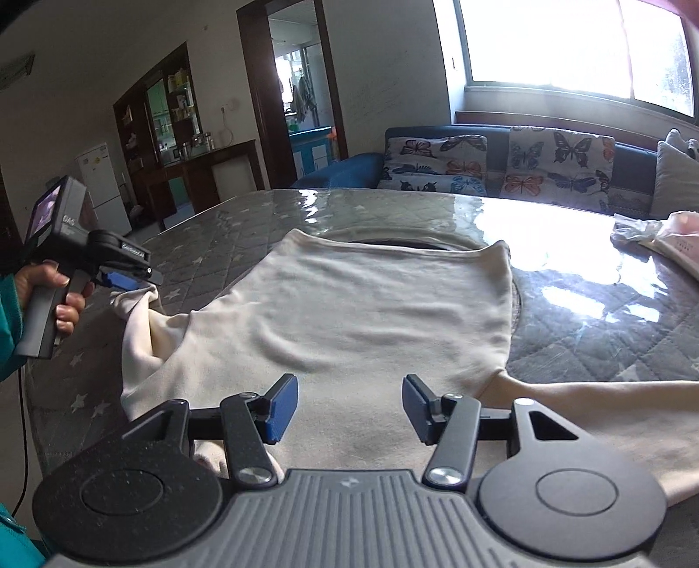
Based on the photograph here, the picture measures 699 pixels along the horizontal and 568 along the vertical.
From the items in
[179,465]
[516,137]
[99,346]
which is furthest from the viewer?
[516,137]

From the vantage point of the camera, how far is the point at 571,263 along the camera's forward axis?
0.983 ft

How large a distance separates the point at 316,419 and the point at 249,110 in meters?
2.958

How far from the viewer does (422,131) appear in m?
1.729

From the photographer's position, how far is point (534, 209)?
44.4 cm

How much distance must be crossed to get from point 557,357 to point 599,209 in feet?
5.207

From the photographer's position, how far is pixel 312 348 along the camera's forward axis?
0.253 meters

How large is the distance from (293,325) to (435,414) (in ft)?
0.660

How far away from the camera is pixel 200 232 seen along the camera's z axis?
587mm

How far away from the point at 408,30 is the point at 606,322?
211.9 cm

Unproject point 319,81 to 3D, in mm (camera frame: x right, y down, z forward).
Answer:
(-406, -2962, 3600)

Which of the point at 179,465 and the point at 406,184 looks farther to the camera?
the point at 406,184

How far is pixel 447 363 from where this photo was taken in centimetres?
21.5

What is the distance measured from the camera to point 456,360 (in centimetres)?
21.5

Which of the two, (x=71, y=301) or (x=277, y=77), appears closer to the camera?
(x=71, y=301)

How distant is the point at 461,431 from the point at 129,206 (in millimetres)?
5589

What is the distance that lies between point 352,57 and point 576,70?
1721 millimetres

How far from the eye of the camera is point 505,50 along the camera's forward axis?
5.713 feet

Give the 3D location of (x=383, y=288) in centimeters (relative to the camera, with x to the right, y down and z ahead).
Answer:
(3.2, -1.4, 31.2)

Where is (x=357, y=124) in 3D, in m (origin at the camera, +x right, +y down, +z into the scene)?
(0.050, -1.245, 2.028)

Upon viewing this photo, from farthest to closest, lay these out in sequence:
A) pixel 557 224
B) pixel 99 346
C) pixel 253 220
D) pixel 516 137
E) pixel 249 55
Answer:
pixel 249 55
pixel 516 137
pixel 253 220
pixel 557 224
pixel 99 346

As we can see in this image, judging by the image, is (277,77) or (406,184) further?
(277,77)

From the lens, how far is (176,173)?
225.6 centimetres
